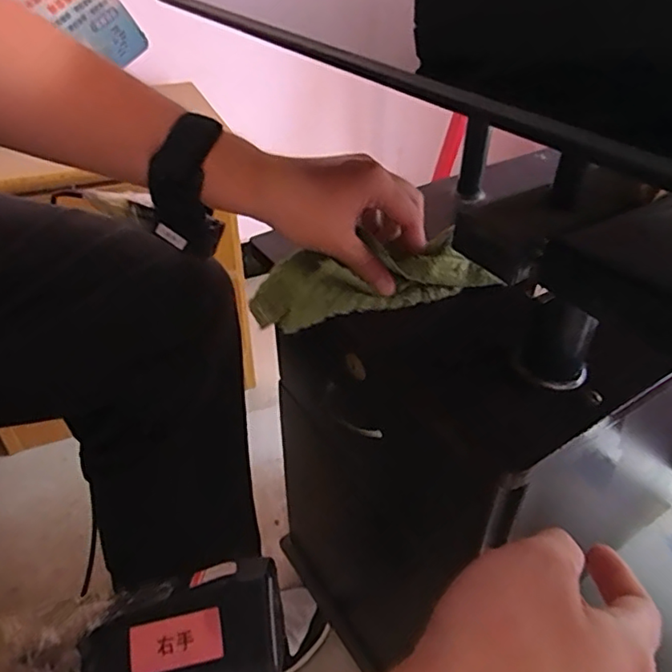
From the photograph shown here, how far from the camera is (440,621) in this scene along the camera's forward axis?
0.19 meters

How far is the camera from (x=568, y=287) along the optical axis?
0.21 meters

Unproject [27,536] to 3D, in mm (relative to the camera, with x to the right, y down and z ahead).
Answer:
(-473, 308, 866)

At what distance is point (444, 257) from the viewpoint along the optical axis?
42.7 centimetres

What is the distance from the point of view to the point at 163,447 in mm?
553

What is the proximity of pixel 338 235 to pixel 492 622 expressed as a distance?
0.940 ft

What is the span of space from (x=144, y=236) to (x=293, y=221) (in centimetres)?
16.5

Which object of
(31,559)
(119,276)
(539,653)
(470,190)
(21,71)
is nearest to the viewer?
(539,653)

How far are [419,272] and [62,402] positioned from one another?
33.7cm

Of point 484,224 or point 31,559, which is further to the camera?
point 31,559

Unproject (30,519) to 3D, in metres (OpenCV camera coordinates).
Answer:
(-0.481, 0.289, 0.890)

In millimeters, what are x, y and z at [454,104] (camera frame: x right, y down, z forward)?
(40, -78, 190)

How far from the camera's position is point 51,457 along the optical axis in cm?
97.1

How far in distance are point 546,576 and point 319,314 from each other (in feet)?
0.84

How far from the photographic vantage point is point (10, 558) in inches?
32.96

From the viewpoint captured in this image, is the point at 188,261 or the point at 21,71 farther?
the point at 188,261

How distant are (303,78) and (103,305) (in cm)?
91.1

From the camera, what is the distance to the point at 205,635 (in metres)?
0.15

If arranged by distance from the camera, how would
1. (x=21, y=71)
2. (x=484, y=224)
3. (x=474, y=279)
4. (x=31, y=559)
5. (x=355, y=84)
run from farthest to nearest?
(x=355, y=84)
(x=31, y=559)
(x=474, y=279)
(x=21, y=71)
(x=484, y=224)

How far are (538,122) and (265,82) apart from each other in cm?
119.4

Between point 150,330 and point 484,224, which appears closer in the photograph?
point 484,224

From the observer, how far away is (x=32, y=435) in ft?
3.30

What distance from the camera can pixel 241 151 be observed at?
0.40m
